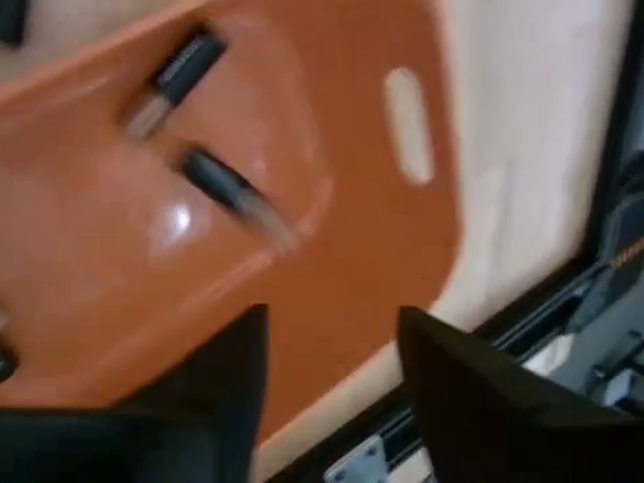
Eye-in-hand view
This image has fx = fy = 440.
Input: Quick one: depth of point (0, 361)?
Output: 158 millimeters.
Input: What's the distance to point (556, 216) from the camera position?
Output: 381 millimeters.
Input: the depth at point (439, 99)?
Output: 141 millimeters.
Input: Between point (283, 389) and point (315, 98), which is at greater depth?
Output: Point (315, 98).
